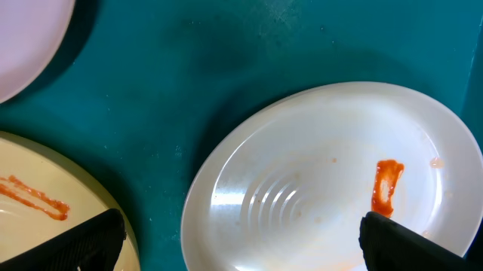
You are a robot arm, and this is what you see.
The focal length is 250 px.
fingertip distance (the white plate at (x=277, y=205)) ... 0.071 meters
L/R of the yellow plate at (x=31, y=162) w.r.t. gripper ... left
fingertip plane to the yellow plate at (x=31, y=162) ... 0.047 meters
